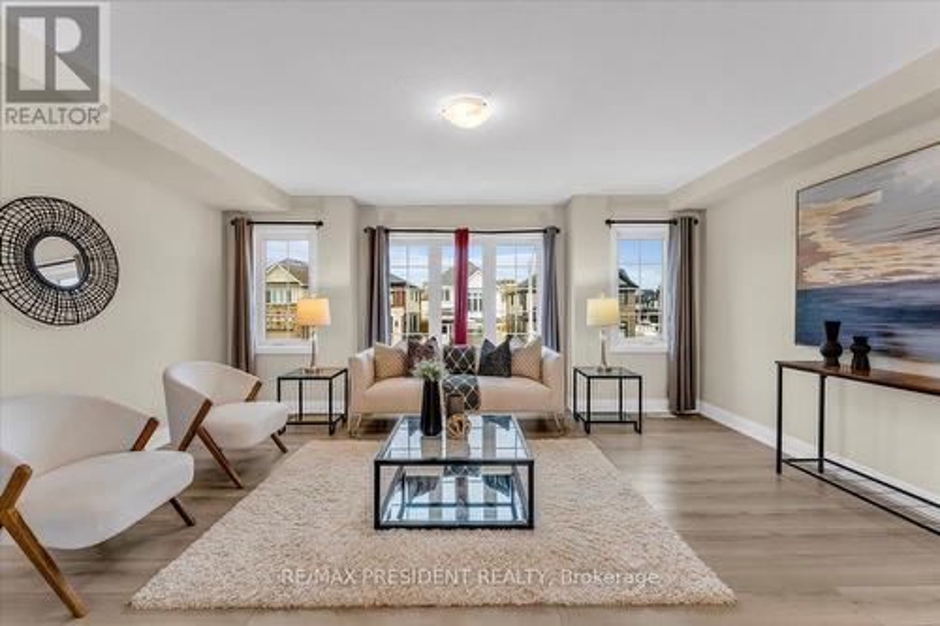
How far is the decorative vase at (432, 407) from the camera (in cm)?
332.6
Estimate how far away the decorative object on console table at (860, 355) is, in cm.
314.3
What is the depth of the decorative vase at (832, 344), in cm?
338.9
